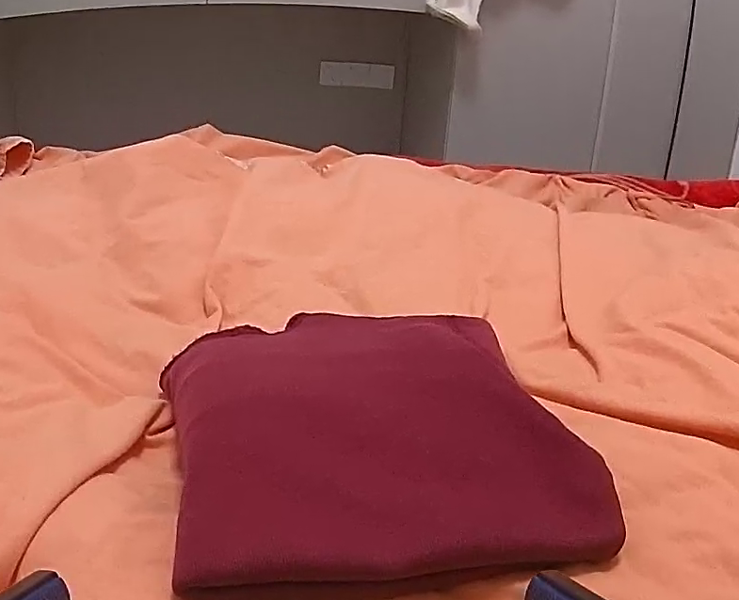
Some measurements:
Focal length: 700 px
Depth difference? pixel 522,133 vs. pixel 505,293.
(a) 88 cm
(b) 184 cm
(c) 128 cm
(d) 61 cm
Answer: c
Please report the distance between the lens and pixel 725,556.
(a) 32 cm
(b) 51 cm
(c) 129 cm
(d) 81 cm
Answer: a
What's the distance from my viewpoint to pixel 66,36?
(a) 106 cm
(b) 199 cm
(c) 373 cm
Answer: b
How far into the scene is pixel 340,194, counting from the camera?
(a) 74 cm
(b) 34 cm
(c) 15 cm
(d) 7 cm
Answer: a
What distance separates pixel 346,327 from the camera?
(a) 74 cm
(b) 29 cm
(c) 46 cm
Answer: c
Please tell me the depth of pixel 506,311 as seen from the camera.
(a) 123 cm
(b) 62 cm
Answer: b
How much is the distance from pixel 505,293 to pixel 522,133?
(a) 40 cm
(b) 92 cm
(c) 61 cm
(d) 139 cm
Answer: d
